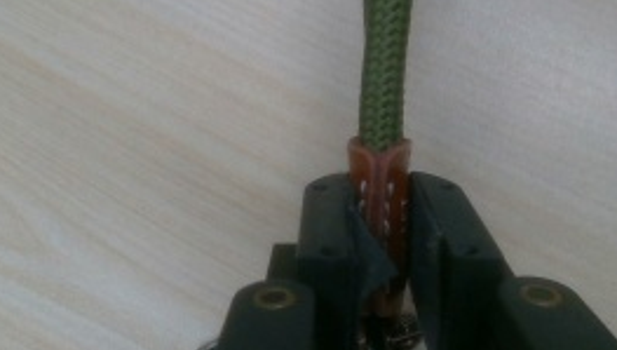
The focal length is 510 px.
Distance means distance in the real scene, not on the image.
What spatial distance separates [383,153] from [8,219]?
120 millimetres

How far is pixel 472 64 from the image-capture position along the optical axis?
0.128 meters

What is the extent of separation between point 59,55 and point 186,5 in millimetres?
39

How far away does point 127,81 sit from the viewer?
5.64 inches

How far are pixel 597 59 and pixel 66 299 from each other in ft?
0.516

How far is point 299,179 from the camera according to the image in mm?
137

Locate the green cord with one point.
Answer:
(390,15)

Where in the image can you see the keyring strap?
(381,200)

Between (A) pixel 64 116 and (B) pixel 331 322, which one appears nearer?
(B) pixel 331 322

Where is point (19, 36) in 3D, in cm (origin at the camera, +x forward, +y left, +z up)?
(14.8, 8.1, 3.9)

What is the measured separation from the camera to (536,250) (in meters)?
0.128

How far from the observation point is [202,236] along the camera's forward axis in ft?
0.466

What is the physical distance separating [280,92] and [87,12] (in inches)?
2.32

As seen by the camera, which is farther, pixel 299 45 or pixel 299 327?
pixel 299 45

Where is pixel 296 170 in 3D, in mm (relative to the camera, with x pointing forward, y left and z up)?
(137, 3, 1)

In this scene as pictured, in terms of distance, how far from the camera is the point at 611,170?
12.4 cm

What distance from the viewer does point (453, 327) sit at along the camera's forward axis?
2.88 inches

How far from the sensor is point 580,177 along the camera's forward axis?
0.125 meters

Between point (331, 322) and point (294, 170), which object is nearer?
point (331, 322)
